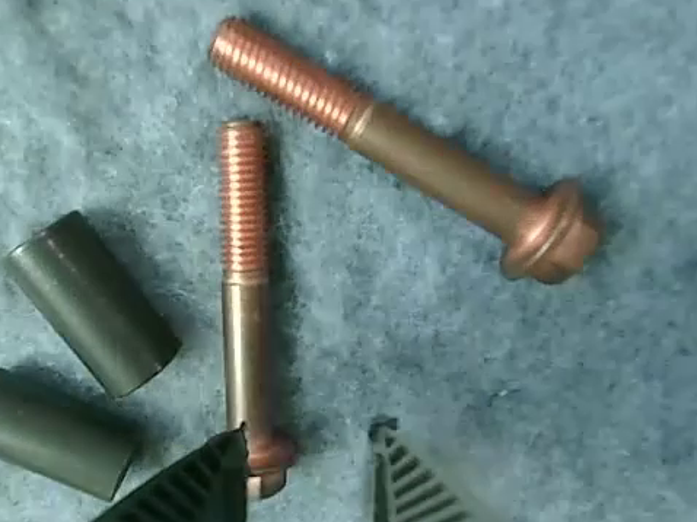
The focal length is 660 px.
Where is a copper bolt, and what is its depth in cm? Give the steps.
Location: (547, 231)
Edge pixels: (274, 100), (591, 252)
Apparent size = sqrt((591 - 274)**2 + (252 - 100)**2) = 352 px
Actual size ~ 6.0 cm
Distance from the camera = focal length * actual size / apparent size = 660 * 6.0 / 352 = 11.2 cm
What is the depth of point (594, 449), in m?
0.143
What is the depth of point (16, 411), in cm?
13.5
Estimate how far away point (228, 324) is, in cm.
13.0
